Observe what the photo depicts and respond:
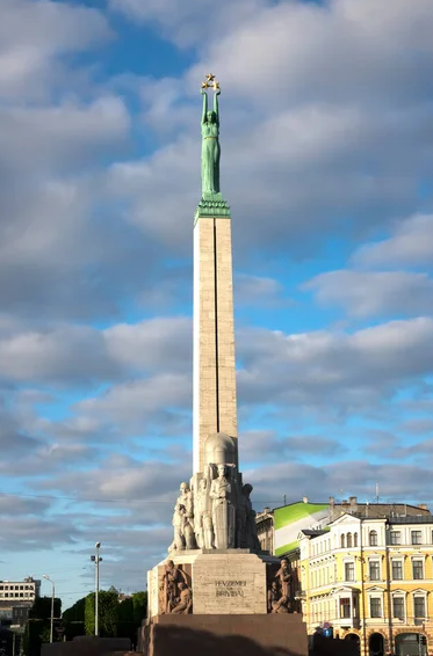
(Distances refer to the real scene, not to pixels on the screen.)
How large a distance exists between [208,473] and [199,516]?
166 cm

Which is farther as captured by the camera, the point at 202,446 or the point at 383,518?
the point at 383,518

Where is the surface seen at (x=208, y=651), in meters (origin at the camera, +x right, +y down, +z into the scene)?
(-0.28, 11.10, 34.54)

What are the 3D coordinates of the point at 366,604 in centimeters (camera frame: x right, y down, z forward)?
(1119, 2069, 7549)

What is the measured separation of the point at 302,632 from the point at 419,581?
138 feet

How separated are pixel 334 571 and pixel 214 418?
1704 inches

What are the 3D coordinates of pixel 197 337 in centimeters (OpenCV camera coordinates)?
(-76, 41, 4150)

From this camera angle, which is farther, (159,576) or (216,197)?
(216,197)

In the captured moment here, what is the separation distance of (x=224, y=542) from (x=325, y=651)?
19.8ft

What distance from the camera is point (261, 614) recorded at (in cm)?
3605

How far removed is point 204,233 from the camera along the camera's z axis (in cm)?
4271

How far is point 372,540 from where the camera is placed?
253 feet

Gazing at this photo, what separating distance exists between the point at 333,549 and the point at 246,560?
44.6 meters

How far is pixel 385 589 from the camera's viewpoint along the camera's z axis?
75.4 m

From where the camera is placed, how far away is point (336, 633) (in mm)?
76673

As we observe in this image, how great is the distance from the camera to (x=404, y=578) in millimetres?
75429

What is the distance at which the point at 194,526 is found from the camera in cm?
3857

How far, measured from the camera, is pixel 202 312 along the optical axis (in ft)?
136

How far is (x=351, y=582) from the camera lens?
77.2 meters

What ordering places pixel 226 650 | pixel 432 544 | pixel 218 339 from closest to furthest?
pixel 226 650 → pixel 218 339 → pixel 432 544

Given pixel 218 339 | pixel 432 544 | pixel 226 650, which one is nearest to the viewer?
pixel 226 650

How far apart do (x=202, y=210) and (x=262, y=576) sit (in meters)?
15.7
